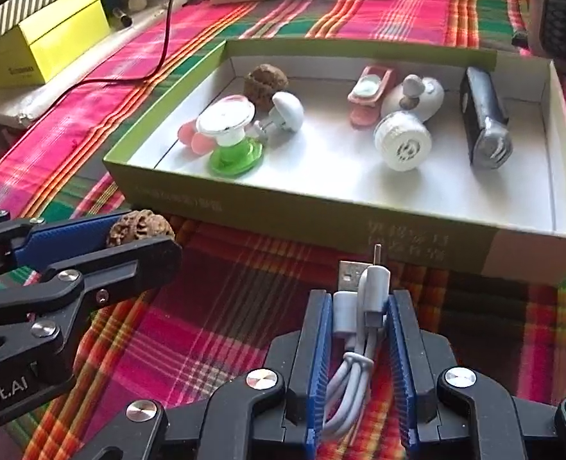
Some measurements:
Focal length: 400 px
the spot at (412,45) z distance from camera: 22.5 cm
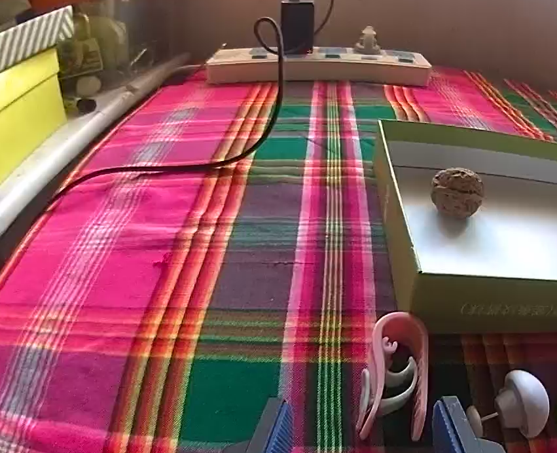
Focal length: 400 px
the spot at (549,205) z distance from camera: 22.9 cm
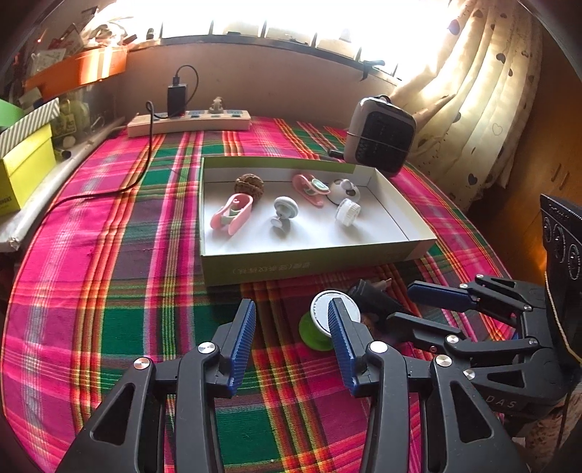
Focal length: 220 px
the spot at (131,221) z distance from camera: 18.4 cm
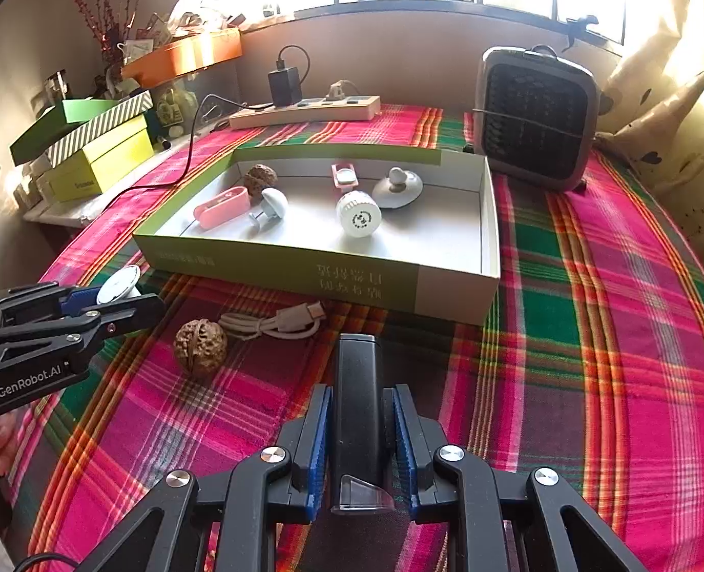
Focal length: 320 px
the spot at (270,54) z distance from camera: 53.9 cm
